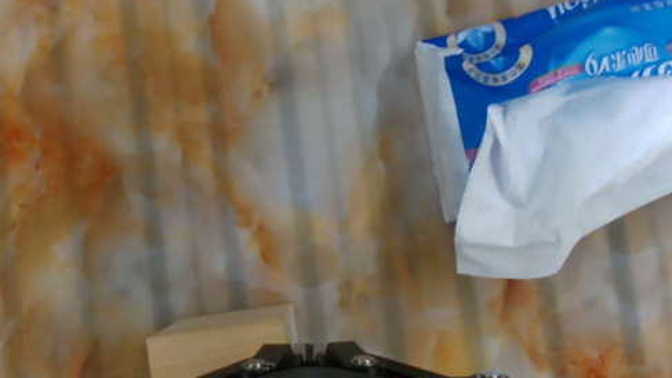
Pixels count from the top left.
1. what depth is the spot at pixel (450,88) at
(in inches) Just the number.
11.6
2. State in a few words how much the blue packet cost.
Can't tell from the photo.
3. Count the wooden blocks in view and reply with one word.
One
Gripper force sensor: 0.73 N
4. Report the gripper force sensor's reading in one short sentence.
The gripper force sensor reads 0.73 N.
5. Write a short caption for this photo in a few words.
Tissue packet and block on marbled surface
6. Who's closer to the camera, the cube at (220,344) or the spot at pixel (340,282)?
cube at (220,344)
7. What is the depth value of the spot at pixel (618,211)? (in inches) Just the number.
11.6
